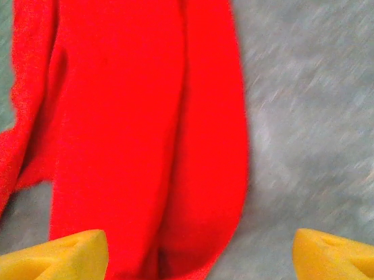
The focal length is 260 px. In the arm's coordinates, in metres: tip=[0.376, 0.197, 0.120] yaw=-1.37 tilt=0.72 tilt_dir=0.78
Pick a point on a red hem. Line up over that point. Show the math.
Red hem: pixel (182, 239)
Going straight down, the gripper lands at: (262, 210)
Gap right in the picture ≈ -0.059 m
Gap up in the picture ≈ -0.024 m
Picture right, in the arm's axes = (cos(yaw), sin(yaw)) = (cos(-1.37), sin(-1.37)) = (0.199, -0.980)
Picture up, in the arm's axes = (-sin(yaw), cos(yaw)) = (0.980, 0.199)
Move = gap right × picture right + gap up × picture up = -0.059 × (0.199, -0.980) + (-0.024) × (0.980, 0.199) = (-0.035, 0.053) m
Target = tip + move = (0.376, 0.197) + (-0.035, 0.053) = (0.341, 0.250) m
Distance to move = √((-0.035)² + 0.053²) = 0.064 m
Lined up already (within 0.02 m)? 0.064 ≥ 0.02, so no
